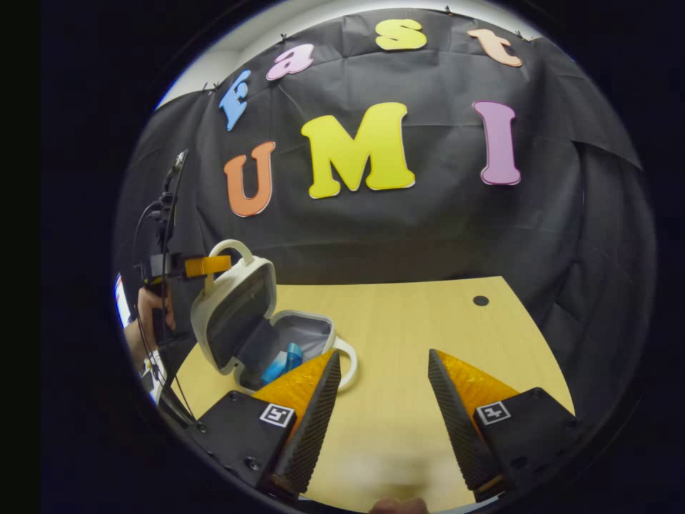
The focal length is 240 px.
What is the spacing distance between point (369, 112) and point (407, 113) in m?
0.120

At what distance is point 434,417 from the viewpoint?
1.057 feet

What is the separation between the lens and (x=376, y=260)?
2.773ft

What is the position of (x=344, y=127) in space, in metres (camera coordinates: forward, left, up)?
(0.685, 0.011, 0.499)

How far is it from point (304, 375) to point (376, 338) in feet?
1.724

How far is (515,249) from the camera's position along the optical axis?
699 millimetres

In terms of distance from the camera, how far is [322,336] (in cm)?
58.4

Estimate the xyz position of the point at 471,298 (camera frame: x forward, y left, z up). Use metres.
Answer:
(0.687, -0.428, -0.149)

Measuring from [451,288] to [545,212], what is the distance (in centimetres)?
50.9

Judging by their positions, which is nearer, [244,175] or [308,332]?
[308,332]

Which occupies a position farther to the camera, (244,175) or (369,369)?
(244,175)

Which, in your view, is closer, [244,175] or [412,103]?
[412,103]

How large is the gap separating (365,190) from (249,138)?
54.4 cm

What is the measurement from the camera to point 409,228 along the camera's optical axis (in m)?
0.760

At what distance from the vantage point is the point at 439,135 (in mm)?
602

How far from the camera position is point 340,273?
906mm

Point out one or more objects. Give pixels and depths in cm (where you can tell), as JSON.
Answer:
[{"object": "bench", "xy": [412, 321], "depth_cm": 63.2}, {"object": "skin care products", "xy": [283, 360]}, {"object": "top handle", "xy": [230, 248]}, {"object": "suitcase", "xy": [262, 335], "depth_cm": 51.4}]

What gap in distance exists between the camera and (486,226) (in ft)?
2.273
